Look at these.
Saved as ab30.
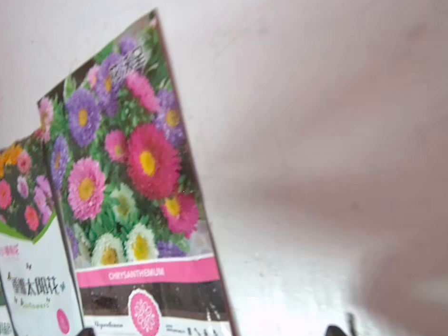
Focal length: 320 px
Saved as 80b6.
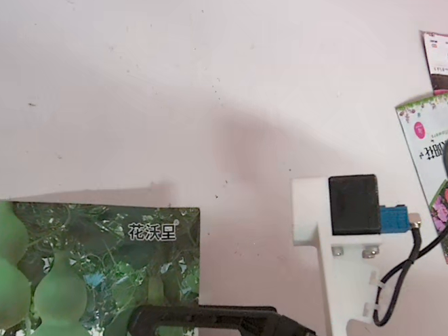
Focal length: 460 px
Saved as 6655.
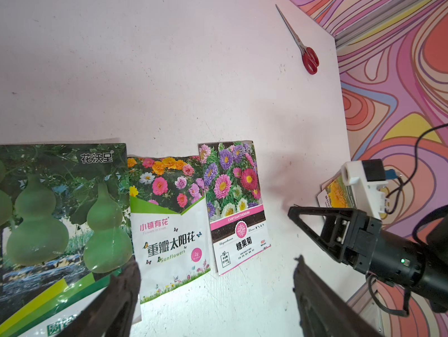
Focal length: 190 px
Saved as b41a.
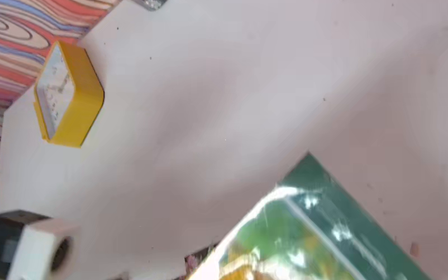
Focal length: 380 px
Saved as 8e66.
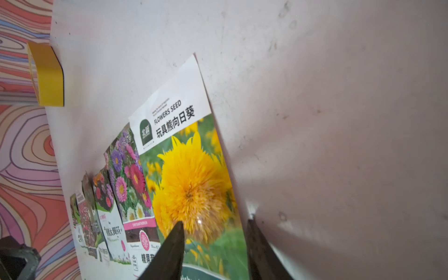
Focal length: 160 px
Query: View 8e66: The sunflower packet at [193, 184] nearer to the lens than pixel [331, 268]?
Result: No
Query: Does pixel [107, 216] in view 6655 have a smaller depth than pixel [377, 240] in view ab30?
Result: No
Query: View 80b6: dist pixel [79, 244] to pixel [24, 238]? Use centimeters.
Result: 2.8 cm
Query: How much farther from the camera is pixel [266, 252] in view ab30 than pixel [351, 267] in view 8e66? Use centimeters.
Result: 5.8 cm
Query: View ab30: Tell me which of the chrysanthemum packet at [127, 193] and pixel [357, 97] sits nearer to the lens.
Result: Pixel [357, 97]
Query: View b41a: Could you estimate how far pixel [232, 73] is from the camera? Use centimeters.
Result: 38.2 cm
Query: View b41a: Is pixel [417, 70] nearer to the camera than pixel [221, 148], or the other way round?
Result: Pixel [417, 70]
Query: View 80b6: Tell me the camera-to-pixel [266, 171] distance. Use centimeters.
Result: 33.8 cm
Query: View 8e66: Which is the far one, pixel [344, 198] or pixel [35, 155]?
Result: Pixel [35, 155]
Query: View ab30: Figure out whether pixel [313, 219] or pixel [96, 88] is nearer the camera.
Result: Pixel [313, 219]
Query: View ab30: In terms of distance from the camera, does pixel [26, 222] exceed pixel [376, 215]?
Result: Yes
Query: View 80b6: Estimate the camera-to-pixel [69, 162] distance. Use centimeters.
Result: 26.7 cm
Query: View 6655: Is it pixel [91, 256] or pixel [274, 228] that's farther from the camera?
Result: Pixel [274, 228]
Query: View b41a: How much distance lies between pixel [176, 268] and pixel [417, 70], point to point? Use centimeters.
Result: 28.7 cm
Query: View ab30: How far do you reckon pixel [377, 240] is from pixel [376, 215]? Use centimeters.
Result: 0.8 cm
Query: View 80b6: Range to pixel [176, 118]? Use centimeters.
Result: 31.1 cm
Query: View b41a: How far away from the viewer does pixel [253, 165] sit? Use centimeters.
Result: 34.4 cm
